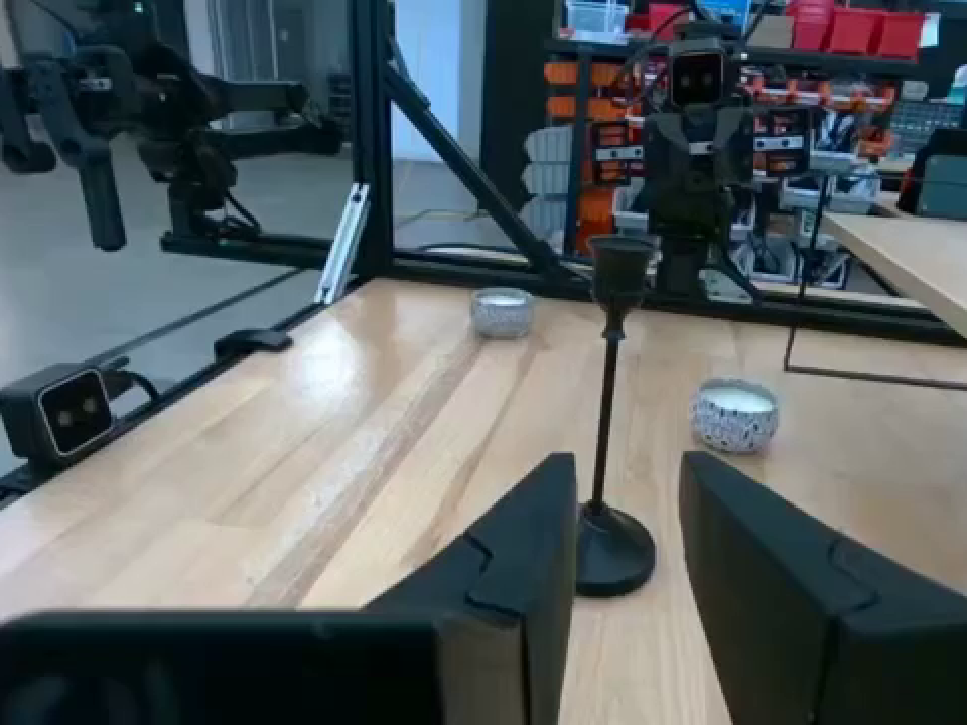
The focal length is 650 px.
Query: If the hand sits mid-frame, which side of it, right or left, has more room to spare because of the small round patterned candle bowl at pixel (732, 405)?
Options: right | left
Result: left
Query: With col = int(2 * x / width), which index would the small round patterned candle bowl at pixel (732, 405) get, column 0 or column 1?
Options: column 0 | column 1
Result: column 1
